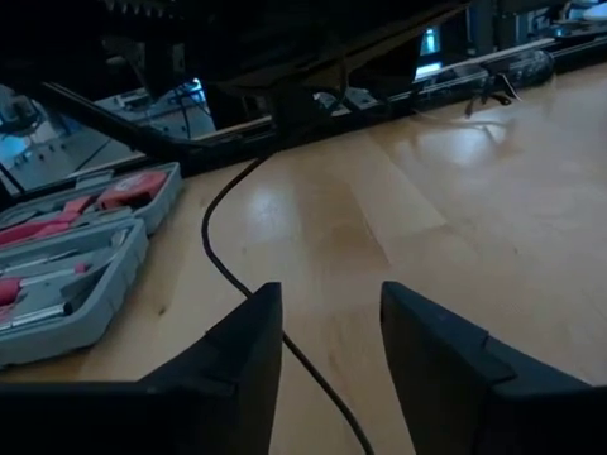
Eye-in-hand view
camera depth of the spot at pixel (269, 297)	9.3 cm
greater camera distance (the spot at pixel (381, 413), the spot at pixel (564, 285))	the spot at pixel (564, 285)
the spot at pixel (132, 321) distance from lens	23.8 cm
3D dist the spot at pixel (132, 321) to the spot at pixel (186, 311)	3.5 cm
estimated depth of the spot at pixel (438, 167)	31.9 cm
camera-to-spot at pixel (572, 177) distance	26.0 cm
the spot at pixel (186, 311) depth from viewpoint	23.3 cm
